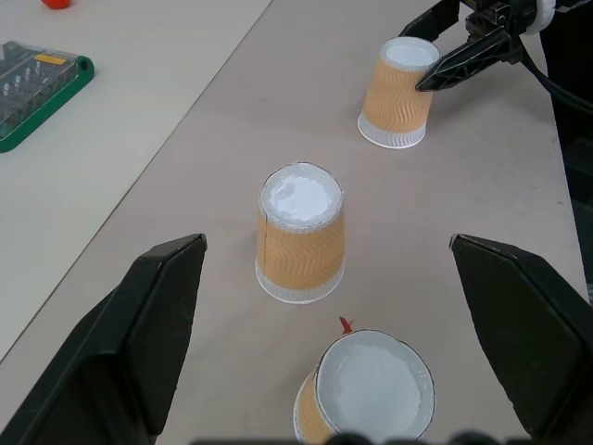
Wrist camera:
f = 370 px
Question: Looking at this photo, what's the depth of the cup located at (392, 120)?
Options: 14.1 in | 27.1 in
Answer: 14.1 in

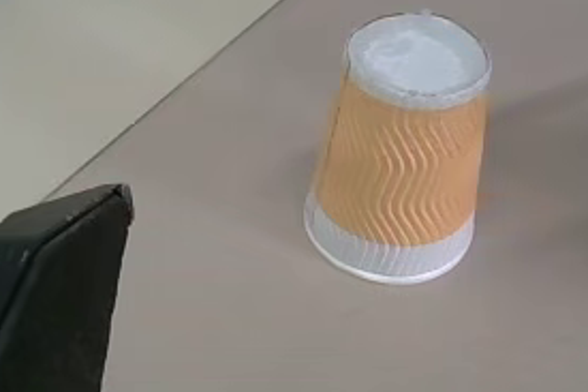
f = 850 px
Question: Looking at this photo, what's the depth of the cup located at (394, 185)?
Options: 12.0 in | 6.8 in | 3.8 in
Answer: 12.0 in

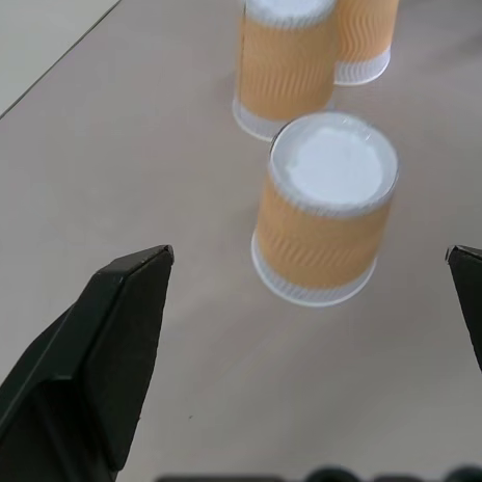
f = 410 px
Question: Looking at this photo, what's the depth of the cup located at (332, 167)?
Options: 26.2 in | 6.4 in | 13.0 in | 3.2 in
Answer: 6.4 in

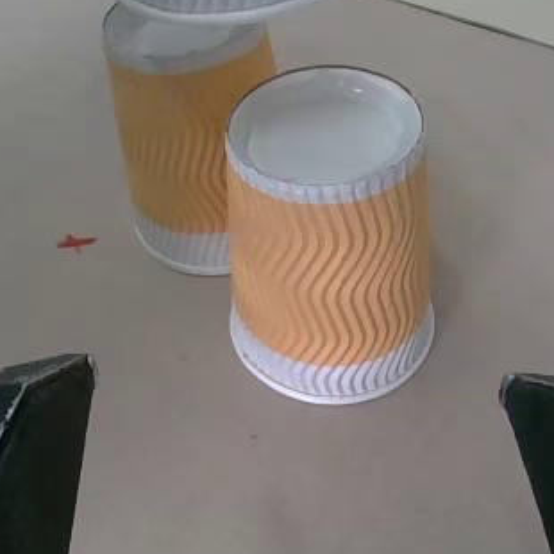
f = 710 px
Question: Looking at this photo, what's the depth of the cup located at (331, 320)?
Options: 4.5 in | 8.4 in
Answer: 8.4 in

